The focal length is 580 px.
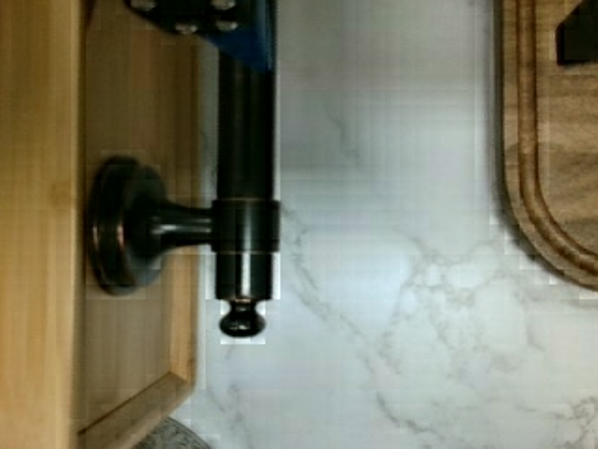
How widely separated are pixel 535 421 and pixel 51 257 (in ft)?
0.74

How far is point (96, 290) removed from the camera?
19.7 cm

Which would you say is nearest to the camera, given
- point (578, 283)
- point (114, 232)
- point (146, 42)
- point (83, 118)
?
point (83, 118)

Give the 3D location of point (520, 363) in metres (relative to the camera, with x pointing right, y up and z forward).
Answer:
(0.104, -0.066, 0.274)

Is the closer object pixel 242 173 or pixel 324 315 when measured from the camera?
pixel 242 173

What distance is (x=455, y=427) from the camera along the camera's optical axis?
278 millimetres

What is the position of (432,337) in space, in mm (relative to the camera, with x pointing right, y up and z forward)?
(64, -55, 279)

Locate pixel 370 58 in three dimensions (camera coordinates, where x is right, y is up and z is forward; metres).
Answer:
(0.035, 0.082, 0.284)

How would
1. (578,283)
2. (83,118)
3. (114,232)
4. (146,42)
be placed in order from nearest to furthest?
(83,118) → (114,232) → (146,42) → (578,283)

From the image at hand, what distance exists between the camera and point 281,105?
29.0 cm

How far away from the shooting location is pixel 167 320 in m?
0.27

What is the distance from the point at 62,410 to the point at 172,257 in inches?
4.31

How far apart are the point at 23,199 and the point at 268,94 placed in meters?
0.09

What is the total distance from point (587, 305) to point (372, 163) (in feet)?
0.39

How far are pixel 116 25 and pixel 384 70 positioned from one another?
13.2 cm

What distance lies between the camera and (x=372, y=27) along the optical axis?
0.28m

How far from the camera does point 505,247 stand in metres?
0.28

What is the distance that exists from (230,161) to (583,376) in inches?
7.65

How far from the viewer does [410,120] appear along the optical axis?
281 mm

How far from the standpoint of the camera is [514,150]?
260 mm

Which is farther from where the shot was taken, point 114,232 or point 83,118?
point 114,232

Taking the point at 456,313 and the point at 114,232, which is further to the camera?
the point at 456,313

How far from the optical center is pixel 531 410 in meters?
0.27
